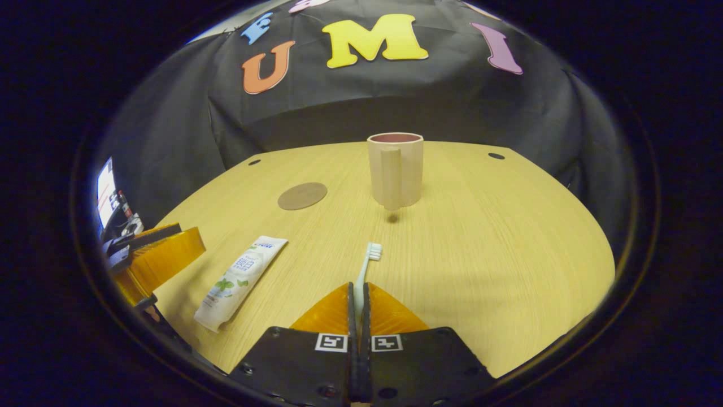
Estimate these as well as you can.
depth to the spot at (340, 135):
616mm
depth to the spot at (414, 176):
224mm
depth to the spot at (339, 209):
252mm
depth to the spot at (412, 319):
86mm
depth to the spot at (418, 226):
203mm
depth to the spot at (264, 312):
117mm
